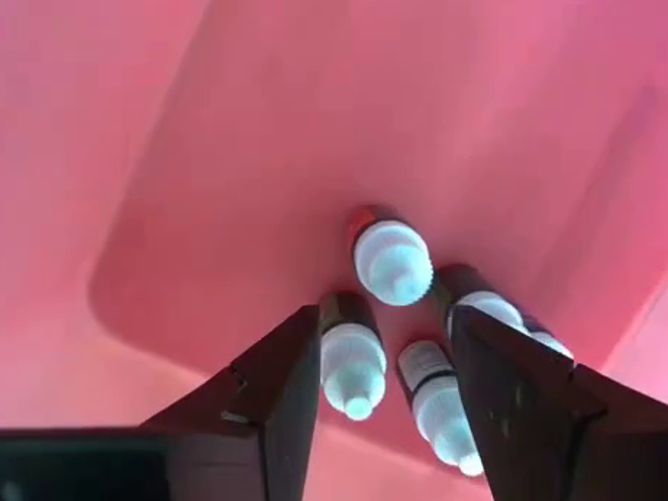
The estimated depth of the spot at (191, 272) from the camera is 143 mm.
From the spot at (286, 349) to the spot at (491, 436) it is 40 mm.
Measured from the camera, the spot at (74, 312) is 143 mm away.
The actual distance between the spot at (180, 368) and the spot at (191, 272) is close to 32 mm.
Of the two, the spot at (180, 368) and the spot at (286, 349), the one nearest the camera is the spot at (286, 349).
The spot at (491, 436) and the spot at (218, 106) differ in depth, and the closer of them is the spot at (491, 436).
The Euclidean distance from the spot at (74, 312) to the spot at (402, 443) measures 115 mm.
The spot at (402, 443) sits 164 mm from the camera.
